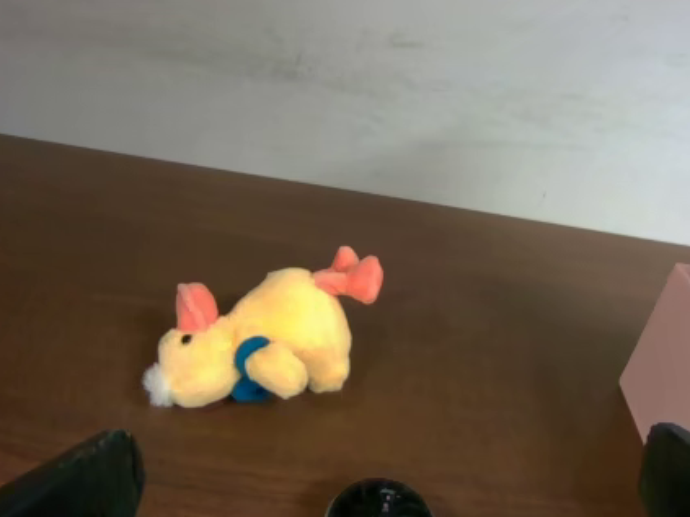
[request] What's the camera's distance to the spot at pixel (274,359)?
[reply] ~29.4 cm
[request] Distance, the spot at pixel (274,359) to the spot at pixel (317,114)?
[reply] ~37.3 cm
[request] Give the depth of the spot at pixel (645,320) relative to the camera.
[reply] ~44.3 cm
